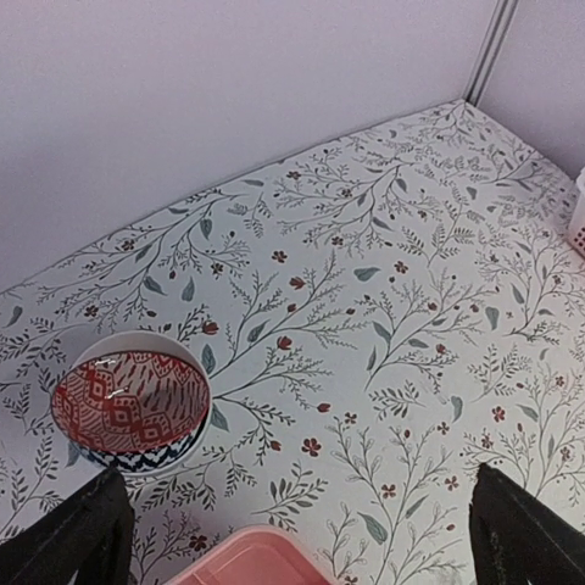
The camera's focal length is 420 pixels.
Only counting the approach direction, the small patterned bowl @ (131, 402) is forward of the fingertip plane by 18.4 cm.
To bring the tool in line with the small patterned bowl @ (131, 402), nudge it left.
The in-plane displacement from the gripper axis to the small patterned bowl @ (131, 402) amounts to 14.3 cm left and 13.9 cm down.
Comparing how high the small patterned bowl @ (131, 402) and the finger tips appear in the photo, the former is higher.
